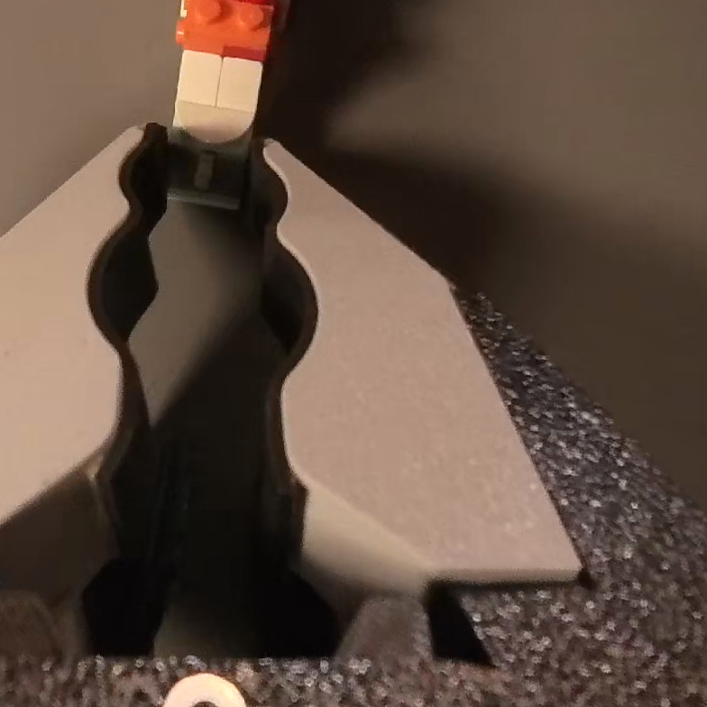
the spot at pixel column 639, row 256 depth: 0.168 m
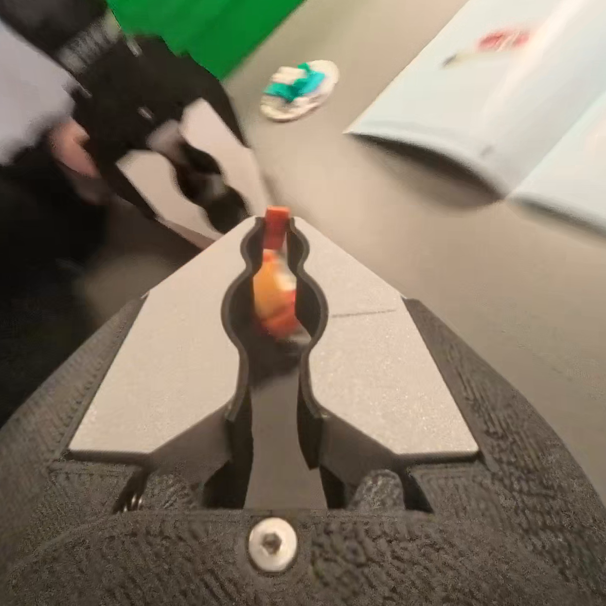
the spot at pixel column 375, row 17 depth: 0.321 m
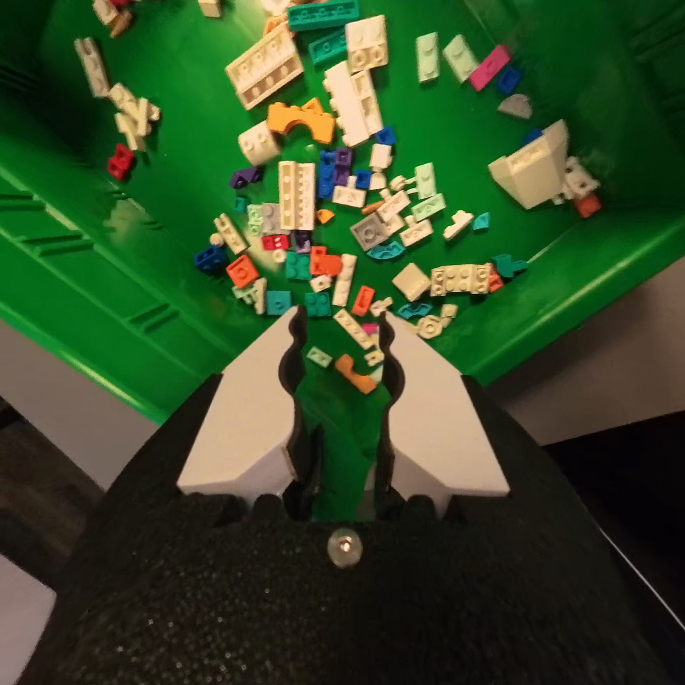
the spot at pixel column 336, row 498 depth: 0.149 m
